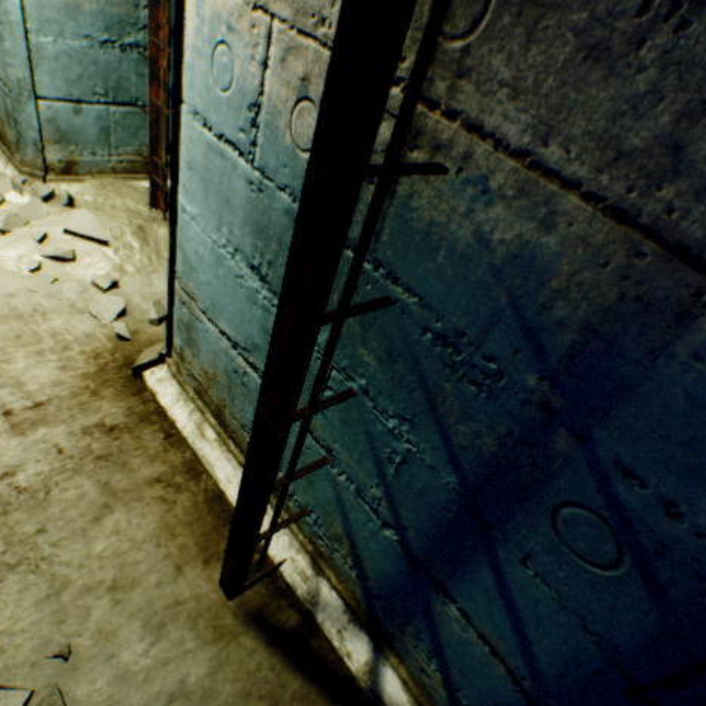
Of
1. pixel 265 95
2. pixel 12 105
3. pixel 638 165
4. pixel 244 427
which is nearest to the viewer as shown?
pixel 638 165

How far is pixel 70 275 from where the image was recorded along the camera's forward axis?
9.05 ft

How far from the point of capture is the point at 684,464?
0.75 m

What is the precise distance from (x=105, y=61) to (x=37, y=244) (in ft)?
3.85

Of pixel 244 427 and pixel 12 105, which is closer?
pixel 244 427

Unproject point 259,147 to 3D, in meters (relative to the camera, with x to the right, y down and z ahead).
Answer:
(-0.25, -0.54, 1.35)

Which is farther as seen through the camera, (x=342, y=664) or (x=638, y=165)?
(x=342, y=664)

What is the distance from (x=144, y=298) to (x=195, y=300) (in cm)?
110

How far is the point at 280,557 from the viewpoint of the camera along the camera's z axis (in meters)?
1.77

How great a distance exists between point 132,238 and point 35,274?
0.59 metres

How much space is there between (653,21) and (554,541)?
2.85 feet

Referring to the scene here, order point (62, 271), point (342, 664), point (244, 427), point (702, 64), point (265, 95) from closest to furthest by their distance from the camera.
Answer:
point (702, 64) < point (265, 95) < point (342, 664) < point (244, 427) < point (62, 271)

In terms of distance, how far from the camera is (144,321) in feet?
8.72

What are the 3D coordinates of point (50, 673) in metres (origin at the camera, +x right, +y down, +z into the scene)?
(-0.90, 0.96, 1.36)

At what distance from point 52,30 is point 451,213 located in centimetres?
295

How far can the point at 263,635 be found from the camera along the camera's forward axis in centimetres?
159

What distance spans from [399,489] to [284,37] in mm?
1129

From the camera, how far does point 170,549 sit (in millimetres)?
1737

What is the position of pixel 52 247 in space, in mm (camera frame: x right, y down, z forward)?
(-1707, -584, 2808)

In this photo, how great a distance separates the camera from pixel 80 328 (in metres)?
2.48

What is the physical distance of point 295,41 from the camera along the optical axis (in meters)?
1.16

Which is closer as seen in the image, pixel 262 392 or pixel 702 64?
pixel 702 64

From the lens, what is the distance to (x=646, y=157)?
716 mm
